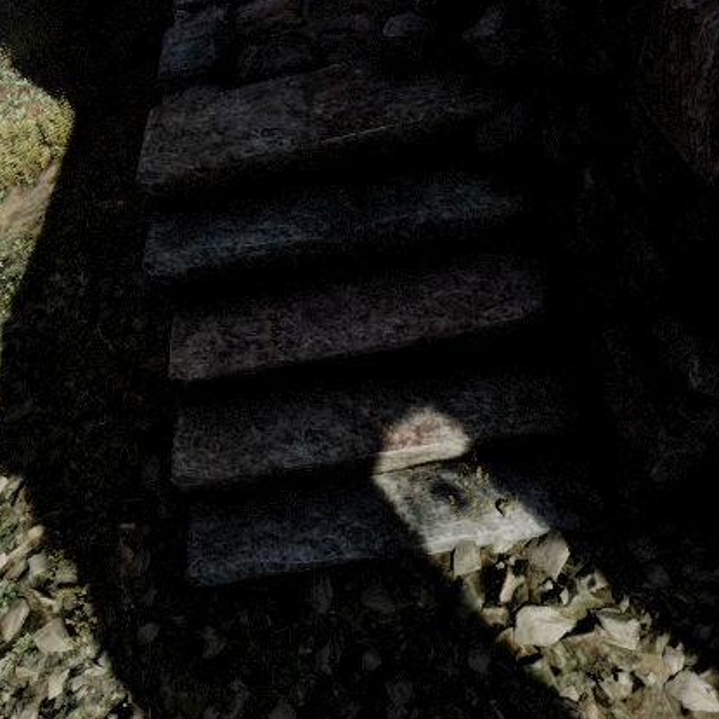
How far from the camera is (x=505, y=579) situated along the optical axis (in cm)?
294

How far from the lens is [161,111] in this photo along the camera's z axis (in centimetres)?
381

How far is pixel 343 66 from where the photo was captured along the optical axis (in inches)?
150

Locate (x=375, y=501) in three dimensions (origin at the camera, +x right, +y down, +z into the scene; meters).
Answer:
(0.08, 0.85, 3.28)

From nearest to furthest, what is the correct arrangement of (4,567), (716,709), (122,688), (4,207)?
(716,709) → (122,688) → (4,567) → (4,207)

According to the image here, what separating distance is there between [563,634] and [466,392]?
4.39 ft

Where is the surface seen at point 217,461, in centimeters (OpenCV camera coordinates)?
(-84, 61, 318)

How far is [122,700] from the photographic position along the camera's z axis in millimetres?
2996

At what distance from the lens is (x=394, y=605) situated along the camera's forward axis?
9.83 ft

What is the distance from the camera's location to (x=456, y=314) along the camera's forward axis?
10.6 feet

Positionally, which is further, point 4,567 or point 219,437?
point 4,567

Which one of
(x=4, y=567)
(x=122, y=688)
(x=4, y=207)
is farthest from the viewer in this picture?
(x=4, y=207)

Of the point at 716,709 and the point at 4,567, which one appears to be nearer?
the point at 716,709

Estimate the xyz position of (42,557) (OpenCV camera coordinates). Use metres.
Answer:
(-2.14, 1.33, 3.51)

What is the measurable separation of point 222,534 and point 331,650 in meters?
0.91

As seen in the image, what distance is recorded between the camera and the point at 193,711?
115 inches

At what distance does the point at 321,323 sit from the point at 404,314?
0.49 metres

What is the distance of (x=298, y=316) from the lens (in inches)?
133

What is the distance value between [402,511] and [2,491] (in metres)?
3.00

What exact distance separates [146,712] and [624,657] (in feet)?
8.31

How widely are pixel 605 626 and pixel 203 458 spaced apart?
2289mm

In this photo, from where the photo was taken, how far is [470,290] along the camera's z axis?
3.32 meters

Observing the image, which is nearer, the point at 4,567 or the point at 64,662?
the point at 64,662
